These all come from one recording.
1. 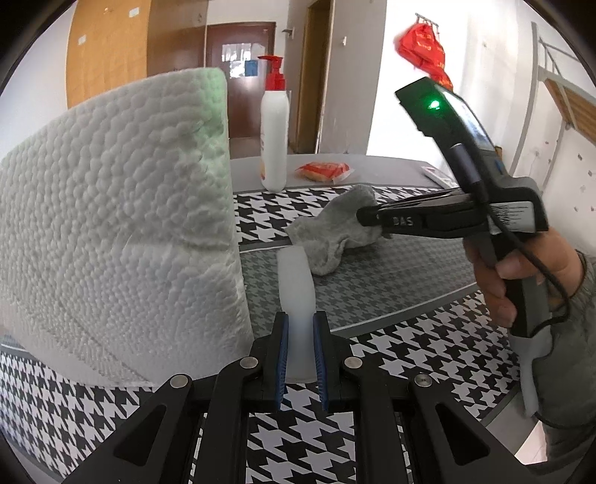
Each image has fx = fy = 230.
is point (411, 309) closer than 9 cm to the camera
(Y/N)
N

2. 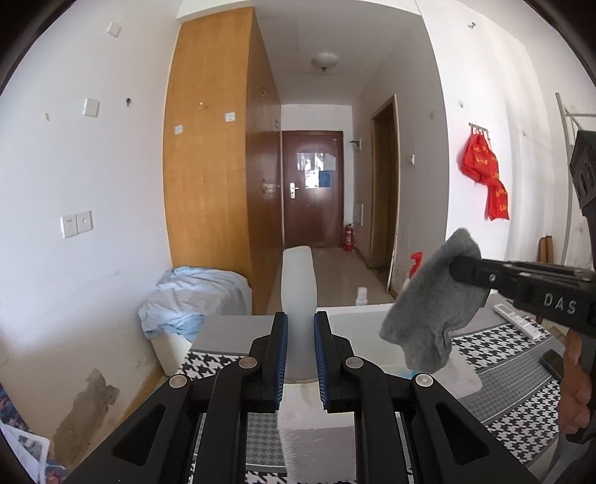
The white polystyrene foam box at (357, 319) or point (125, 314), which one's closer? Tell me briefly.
the white polystyrene foam box at (357, 319)

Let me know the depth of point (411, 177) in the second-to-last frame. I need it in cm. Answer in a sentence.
It's about 43.7 cm away.

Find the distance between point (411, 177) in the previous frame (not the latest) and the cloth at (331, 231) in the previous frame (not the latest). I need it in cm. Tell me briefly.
32.9 cm or so.

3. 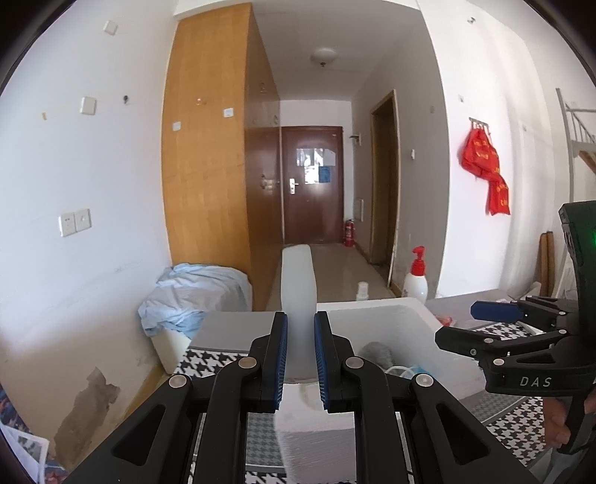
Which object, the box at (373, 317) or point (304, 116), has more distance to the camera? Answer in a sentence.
The more distant is point (304, 116).

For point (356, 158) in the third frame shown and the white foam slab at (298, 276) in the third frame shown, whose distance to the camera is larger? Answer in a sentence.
I'd go with point (356, 158) in the third frame shown.

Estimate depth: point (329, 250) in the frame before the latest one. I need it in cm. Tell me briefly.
Looks like 382.1 cm.

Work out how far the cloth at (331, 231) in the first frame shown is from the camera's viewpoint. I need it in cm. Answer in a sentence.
Its depth is about 23.3 cm.

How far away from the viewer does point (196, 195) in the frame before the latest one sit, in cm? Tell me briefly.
About 129.6 cm.

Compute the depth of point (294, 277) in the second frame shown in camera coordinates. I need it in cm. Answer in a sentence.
The camera is 14.8 cm from point (294, 277) in the second frame shown.

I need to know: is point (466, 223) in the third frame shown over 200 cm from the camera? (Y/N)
N

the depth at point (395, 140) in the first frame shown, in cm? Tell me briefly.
Looks like 124.4 cm.

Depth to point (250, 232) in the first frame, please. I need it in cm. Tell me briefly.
Depth: 25.8 cm.

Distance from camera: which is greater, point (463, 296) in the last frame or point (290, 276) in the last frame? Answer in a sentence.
It's point (463, 296) in the last frame.

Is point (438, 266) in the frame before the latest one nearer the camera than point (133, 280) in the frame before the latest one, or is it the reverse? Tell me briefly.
Point (438, 266) in the frame before the latest one.

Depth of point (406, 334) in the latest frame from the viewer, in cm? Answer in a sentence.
It's about 25.8 cm away.

